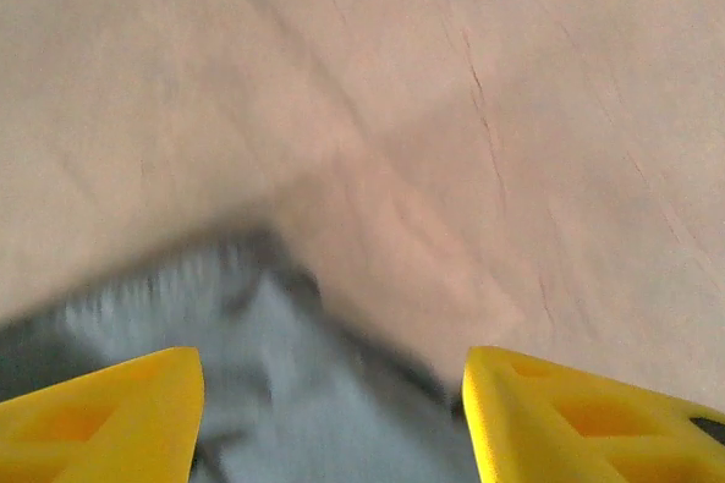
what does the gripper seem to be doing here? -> reaching toward the grey cloth-like item
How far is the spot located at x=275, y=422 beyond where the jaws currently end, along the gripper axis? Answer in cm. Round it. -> Roughly 6 cm.
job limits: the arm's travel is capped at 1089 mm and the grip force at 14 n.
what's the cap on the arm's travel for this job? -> the arm's travel is capped at 1089 mm.
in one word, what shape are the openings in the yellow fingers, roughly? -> triangular
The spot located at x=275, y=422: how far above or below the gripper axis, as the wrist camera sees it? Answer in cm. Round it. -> Down by 9 cm.
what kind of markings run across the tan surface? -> thin reddish-brown streaks
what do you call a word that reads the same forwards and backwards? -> a palindrome
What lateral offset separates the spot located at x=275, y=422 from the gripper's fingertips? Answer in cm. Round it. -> Left by 2 cm.
